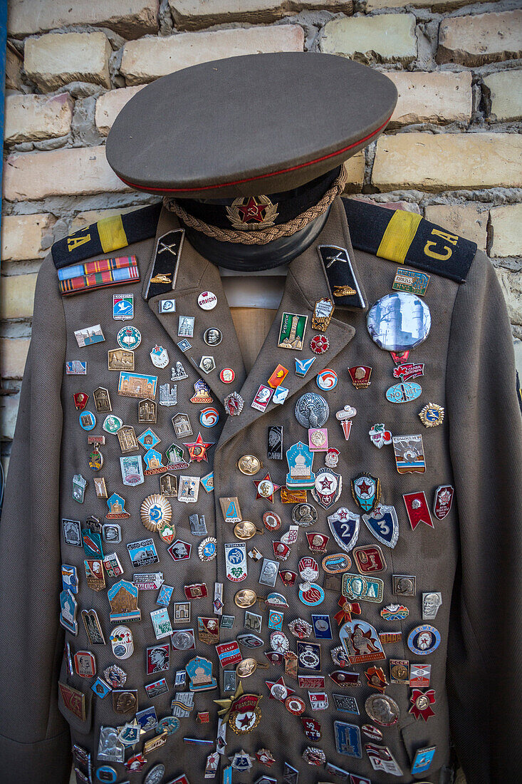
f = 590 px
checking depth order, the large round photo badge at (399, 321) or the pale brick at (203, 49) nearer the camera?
large round photo badge
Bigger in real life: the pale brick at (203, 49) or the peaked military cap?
peaked military cap
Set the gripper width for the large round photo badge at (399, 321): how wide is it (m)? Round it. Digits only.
0.07
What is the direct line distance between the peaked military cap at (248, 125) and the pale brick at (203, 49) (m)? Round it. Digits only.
0.30
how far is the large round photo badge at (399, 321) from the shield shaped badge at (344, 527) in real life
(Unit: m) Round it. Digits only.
0.22
